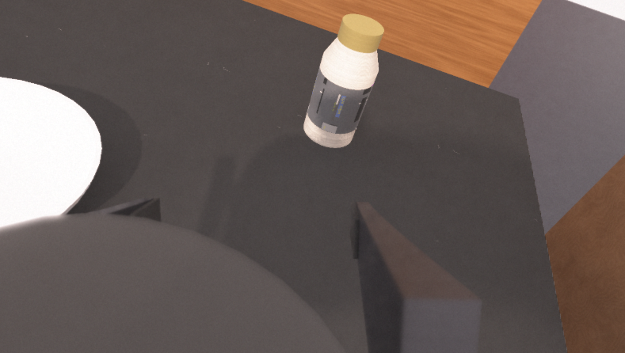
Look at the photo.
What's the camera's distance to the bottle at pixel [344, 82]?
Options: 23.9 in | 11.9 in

11.9 in

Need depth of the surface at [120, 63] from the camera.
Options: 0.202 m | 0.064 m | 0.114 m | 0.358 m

0.358 m

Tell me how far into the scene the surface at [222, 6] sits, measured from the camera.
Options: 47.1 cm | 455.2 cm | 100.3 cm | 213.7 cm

47.1 cm

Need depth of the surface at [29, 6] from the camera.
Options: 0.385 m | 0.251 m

0.385 m

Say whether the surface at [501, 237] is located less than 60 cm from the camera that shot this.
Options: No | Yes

Yes

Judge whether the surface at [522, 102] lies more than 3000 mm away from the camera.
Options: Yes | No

No

